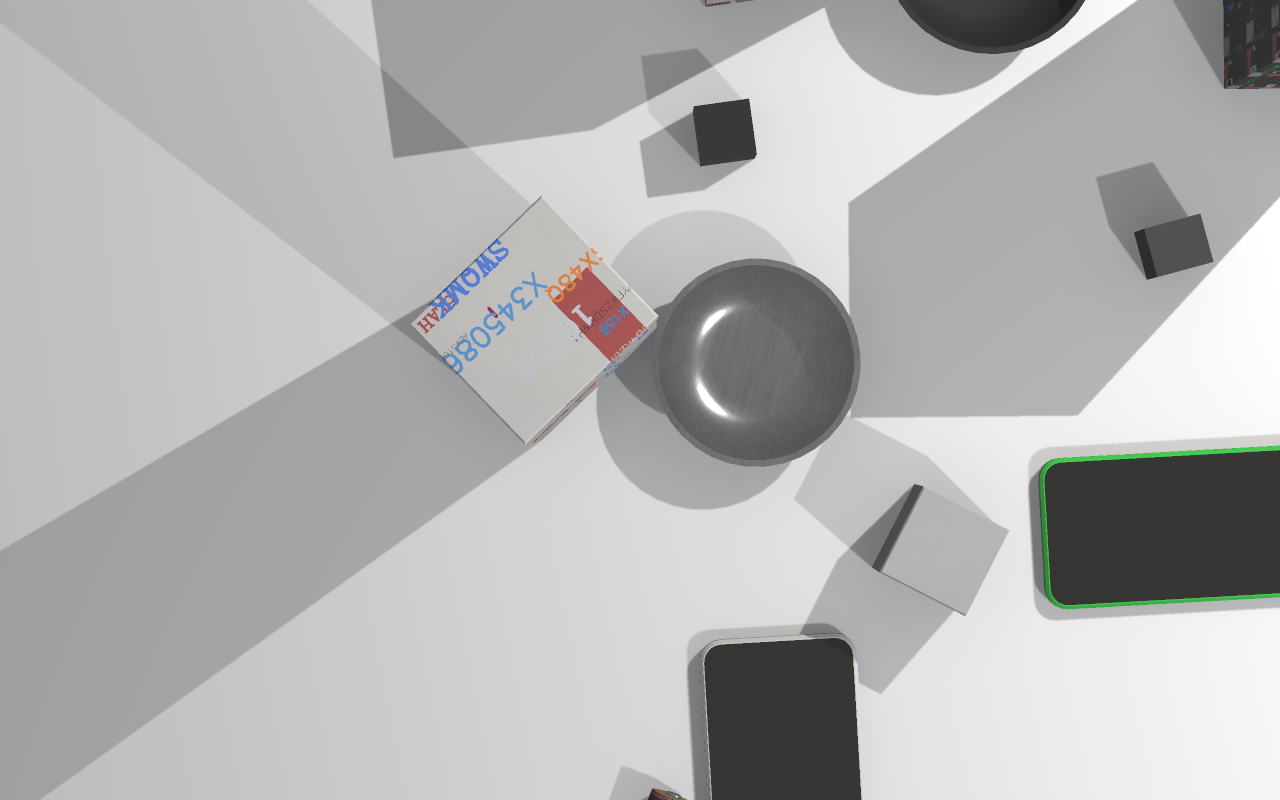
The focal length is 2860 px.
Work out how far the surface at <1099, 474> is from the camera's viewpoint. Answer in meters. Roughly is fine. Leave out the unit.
1.3
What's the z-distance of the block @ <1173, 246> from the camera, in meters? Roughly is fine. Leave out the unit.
1.3
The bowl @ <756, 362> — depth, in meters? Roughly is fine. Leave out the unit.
1.3
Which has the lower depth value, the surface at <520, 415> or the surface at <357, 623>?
surface at <520, 415>
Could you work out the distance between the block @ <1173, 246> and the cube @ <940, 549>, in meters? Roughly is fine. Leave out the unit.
0.2
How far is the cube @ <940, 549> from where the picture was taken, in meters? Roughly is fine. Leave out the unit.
1.3
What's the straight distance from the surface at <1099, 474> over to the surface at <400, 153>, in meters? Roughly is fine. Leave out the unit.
0.4
